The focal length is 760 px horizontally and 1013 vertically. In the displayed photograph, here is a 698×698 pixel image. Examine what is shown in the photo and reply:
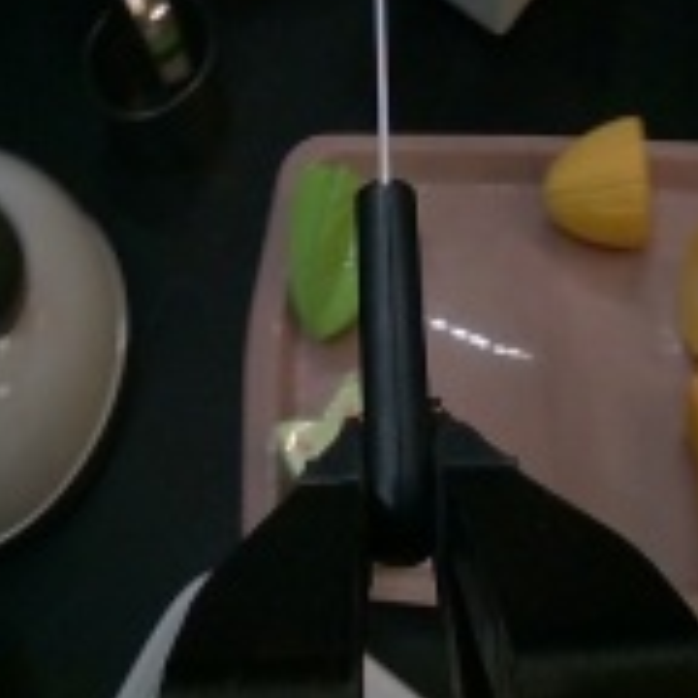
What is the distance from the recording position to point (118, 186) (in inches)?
12.82

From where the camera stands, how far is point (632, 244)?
0.285 metres

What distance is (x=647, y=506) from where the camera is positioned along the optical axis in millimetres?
262

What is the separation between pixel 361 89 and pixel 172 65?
0.264 ft

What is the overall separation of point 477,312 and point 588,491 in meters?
0.065

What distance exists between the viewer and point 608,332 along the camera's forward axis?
0.934 feet

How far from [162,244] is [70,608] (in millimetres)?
113

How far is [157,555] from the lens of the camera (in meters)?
0.273

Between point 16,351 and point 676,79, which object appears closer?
point 16,351

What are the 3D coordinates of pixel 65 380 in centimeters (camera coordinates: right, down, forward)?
(-9.5, 0.8, 25.6)

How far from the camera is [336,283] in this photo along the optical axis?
0.925 feet

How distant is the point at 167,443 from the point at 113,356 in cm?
3.2

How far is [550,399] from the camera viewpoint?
0.911 feet

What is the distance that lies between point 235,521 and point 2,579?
3.34 inches

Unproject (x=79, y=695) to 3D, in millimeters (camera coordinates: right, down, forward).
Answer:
(-91, 88, 258)

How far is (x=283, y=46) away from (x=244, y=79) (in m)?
0.022

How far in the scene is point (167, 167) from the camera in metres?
0.323

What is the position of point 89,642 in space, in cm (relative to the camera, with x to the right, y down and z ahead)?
(-9.0, 7.6, 26.4)

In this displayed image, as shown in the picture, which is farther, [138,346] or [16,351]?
[138,346]

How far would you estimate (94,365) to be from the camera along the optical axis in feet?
0.870
